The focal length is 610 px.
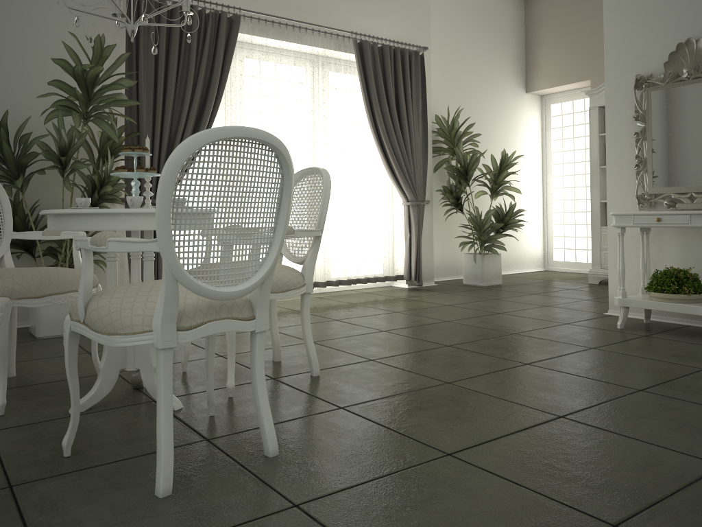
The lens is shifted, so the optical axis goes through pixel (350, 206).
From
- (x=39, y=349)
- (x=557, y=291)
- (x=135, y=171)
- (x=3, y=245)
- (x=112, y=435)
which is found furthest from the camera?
(x=557, y=291)

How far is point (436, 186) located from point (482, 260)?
45.4 inches

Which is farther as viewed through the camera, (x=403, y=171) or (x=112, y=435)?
(x=403, y=171)

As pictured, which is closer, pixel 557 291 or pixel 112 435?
pixel 112 435

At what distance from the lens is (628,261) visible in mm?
4659

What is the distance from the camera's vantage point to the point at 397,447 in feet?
6.79

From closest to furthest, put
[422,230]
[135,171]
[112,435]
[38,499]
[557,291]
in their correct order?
[38,499] < [112,435] < [135,171] < [557,291] < [422,230]

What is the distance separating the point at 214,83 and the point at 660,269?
382cm

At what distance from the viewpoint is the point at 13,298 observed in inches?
98.5

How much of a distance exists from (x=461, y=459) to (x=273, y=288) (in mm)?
1201

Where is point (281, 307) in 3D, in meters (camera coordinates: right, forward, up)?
(-0.61, 5.33, -0.89)

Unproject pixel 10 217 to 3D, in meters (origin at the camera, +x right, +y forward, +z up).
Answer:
(-1.75, 3.11, -0.06)

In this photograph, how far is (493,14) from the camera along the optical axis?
26.6 feet

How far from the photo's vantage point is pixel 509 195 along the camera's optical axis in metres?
7.23

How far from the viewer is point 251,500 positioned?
169cm

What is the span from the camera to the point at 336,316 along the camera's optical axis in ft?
15.8

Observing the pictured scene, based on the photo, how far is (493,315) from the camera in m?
4.80

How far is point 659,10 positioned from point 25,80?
4.76m

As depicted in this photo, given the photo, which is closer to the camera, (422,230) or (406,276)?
(406,276)

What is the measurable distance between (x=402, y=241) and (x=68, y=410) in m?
4.49

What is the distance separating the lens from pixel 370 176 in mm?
6423

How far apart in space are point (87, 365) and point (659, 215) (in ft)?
12.5

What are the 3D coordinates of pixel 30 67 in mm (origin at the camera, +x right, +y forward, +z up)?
(-2420, 4571, 1046)
